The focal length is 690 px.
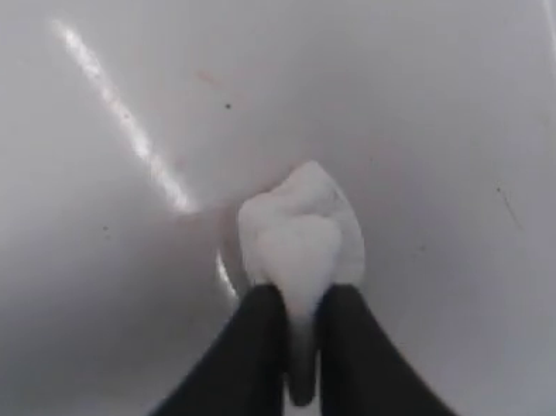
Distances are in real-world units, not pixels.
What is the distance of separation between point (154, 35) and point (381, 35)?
0.062 metres

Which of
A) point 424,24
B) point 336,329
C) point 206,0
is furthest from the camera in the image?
point 424,24

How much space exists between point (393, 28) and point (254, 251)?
0.247 ft

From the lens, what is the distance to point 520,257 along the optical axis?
0.654 ft

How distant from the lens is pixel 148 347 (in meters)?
0.138

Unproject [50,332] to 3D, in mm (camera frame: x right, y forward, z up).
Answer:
(-40, 128, -22)

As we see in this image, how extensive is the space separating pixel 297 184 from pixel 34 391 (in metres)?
0.065

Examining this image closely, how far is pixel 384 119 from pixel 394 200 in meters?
0.021

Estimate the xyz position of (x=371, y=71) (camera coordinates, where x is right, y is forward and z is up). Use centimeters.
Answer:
(2.3, 16.9, 3.4)

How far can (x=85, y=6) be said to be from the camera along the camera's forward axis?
0.422 ft

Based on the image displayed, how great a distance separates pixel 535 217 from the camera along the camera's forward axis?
0.668ft

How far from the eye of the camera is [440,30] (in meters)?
0.182

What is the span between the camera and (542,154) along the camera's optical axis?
0.674 feet

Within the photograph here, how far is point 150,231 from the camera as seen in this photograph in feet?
0.452

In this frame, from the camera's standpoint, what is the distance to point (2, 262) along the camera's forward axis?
0.123 m

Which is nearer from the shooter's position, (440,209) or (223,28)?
(223,28)

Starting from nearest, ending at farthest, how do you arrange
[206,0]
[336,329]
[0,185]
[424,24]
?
1. [336,329]
2. [0,185]
3. [206,0]
4. [424,24]

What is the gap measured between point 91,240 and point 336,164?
6.0 cm

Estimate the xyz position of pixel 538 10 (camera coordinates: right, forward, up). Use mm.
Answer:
(79, 205, 60)

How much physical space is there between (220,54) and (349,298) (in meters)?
0.062

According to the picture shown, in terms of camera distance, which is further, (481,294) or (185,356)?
(481,294)

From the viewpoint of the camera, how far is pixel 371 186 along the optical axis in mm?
169
